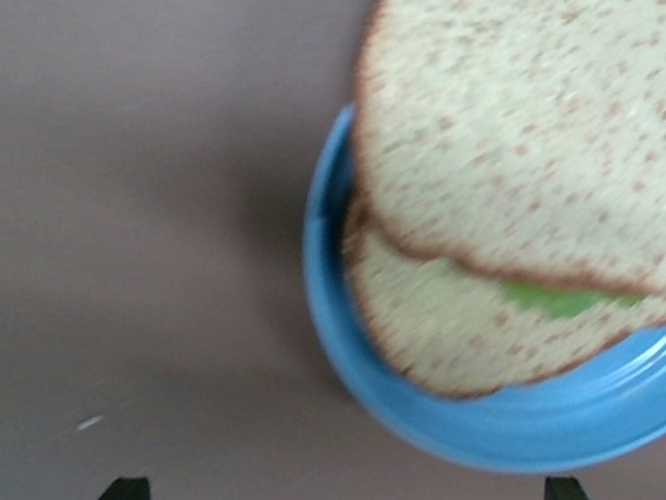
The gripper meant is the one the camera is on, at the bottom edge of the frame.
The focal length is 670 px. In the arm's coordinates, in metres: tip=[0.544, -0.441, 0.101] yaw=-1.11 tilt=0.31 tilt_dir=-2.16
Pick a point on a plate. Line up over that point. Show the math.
Plate: at (594, 413)
Going straight down, the gripper lands at: (324, 323)
Gap right in the picture ~ 0.116 m
Gap up in the picture ~ -0.057 m
Picture right, in the arm's axes = (cos(yaw), sin(yaw)) = (cos(-1.11), sin(-1.11)) = (0.445, -0.896)
Picture up, in the arm's axes = (-sin(yaw), cos(yaw)) = (0.896, 0.445)
Move = gap right * picture right + gap up * picture up = 0.116 * (0.445, -0.896) + (-0.057) * (0.896, 0.445) = (0.001, -0.129) m
Goal = tip + move = (0.544, -0.441) + (0.001, -0.129) = (0.545, -0.570) m
Length of the move = sqrt(0.001**2 + (-0.129)**2) = 0.129 m
Lined up to begin with (within 0.02 m)? 0.129 >= 0.02, so no
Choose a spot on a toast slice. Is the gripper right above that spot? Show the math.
Toast slice: at (586, 93)
Going straight down, the gripper lands at: (324, 323)
Gap right in the picture ~ 0.087 m
Gap up in the picture ~ 0.084 m
Picture right, in the arm's axes = (cos(yaw), sin(yaw)) = (cos(-1.11), sin(-1.11)) = (0.445, -0.896)
Picture up, in the arm's axes = (-sin(yaw), cos(yaw)) = (0.896, 0.445)
Move = gap right * picture right + gap up * picture up = 0.087 * (0.445, -0.896) + 0.084 * (0.896, 0.445) = (0.114, -0.041) m
Goal = tip + move = (0.544, -0.441) + (0.114, -0.041) = (0.658, -0.482) m
Length of the move = sqrt(0.114**2 + (-0.041)**2) = 0.121 m
Lined up (within 0.02 m)? 0.121 >= 0.02, so no
